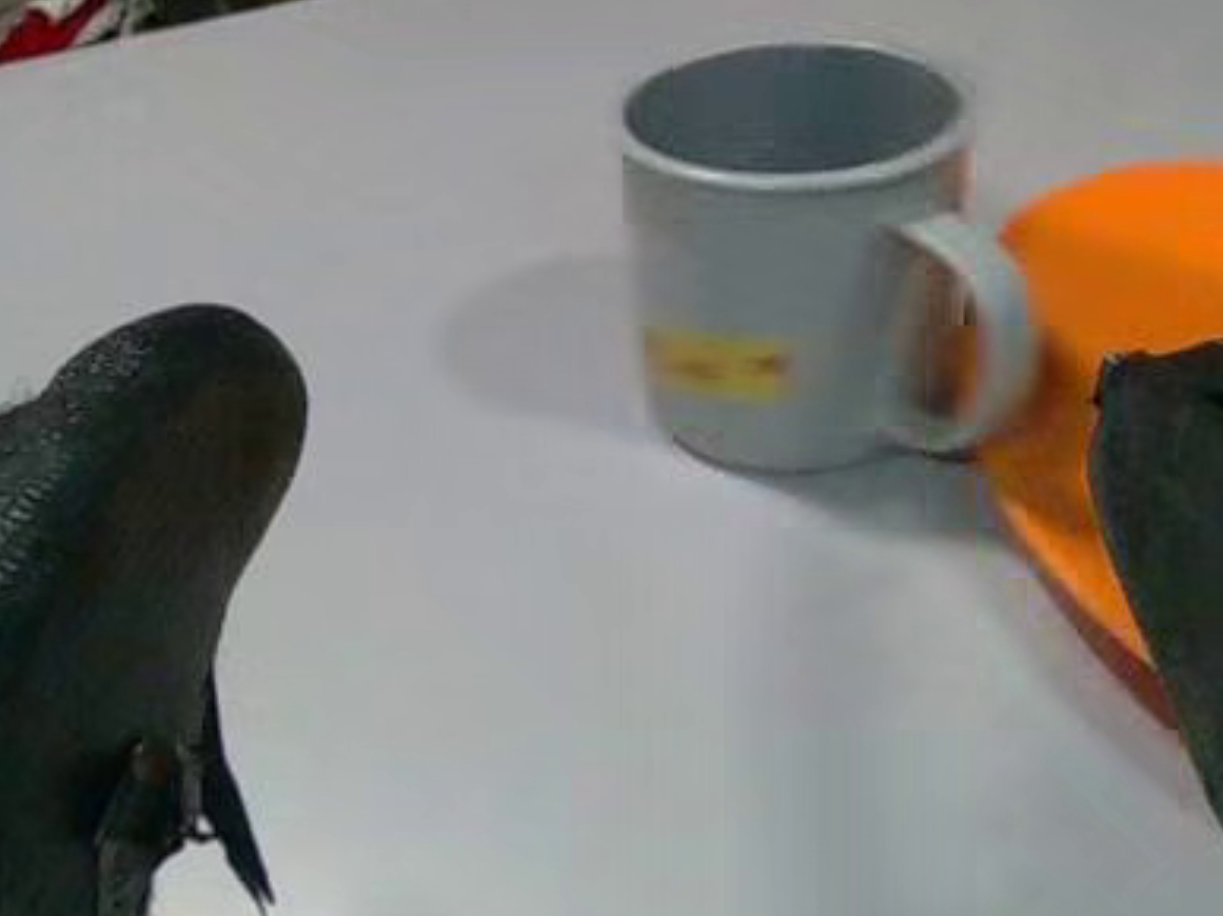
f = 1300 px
From the small yellow sticker at [722, 367], in which camera directions and by how much does the mug at [807, 251] lie? Left/right, up/down, forward/back please. Report lengths in inches. Count right and up and forward as positive.
(0.6, 1.0, -1.0)

Assess: is the mug narrow enough for a finger spread of 1 inch? (Y/N)
N

